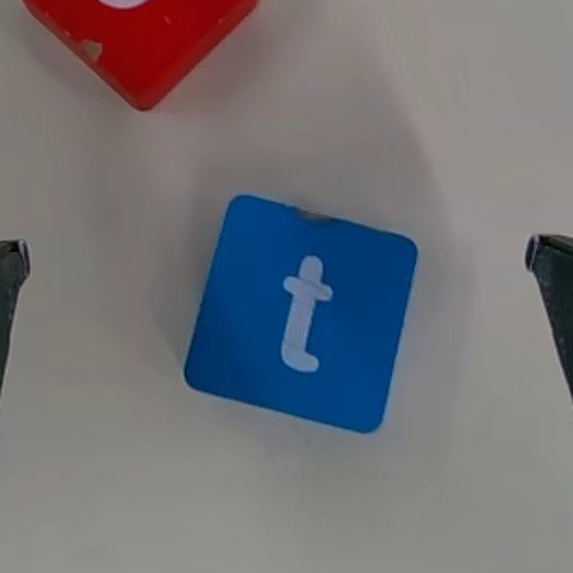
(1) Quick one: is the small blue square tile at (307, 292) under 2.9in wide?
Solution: yep
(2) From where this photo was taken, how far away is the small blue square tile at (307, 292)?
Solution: 120mm
